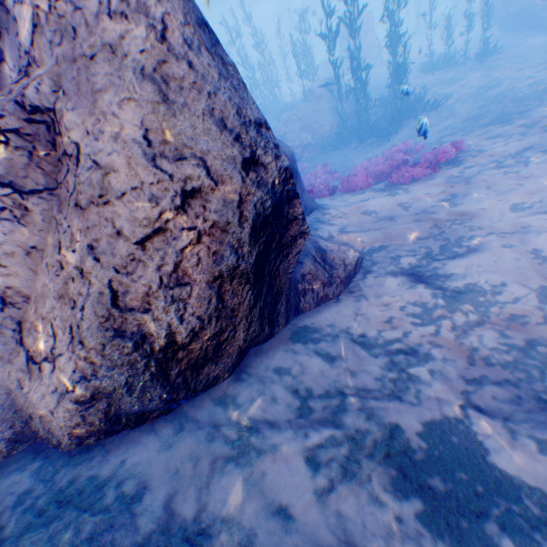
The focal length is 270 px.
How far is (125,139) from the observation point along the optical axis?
2.13 meters

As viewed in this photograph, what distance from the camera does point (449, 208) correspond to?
6.29m

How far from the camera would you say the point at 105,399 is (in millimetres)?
2387

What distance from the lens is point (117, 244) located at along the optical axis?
2.17 meters

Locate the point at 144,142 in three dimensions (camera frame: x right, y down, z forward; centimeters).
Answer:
(-102, -103, 215)

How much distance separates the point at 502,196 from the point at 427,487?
20.8 feet

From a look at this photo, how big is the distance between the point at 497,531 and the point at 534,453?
0.93 metres

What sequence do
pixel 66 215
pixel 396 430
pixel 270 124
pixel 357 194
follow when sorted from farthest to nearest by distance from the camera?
1. pixel 270 124
2. pixel 357 194
3. pixel 396 430
4. pixel 66 215

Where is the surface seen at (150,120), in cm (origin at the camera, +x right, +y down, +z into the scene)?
(-97, -121, 216)

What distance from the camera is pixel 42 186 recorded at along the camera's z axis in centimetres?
247

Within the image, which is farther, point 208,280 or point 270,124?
point 270,124

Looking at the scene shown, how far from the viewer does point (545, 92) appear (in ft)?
31.8

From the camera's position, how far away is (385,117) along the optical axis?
1409cm

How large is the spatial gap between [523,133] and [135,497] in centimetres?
1181

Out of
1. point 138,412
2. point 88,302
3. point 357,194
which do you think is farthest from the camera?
point 357,194

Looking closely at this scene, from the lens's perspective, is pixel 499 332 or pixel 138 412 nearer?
pixel 138 412

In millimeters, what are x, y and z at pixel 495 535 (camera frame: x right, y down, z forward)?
(1736, 2050, 2141)

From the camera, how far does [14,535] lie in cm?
215

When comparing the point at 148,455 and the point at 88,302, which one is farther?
the point at 148,455

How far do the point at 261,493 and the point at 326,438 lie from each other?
0.76 m

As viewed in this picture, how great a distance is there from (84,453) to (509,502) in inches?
150

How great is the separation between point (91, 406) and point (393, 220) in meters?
6.56

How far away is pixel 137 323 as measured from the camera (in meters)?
2.26
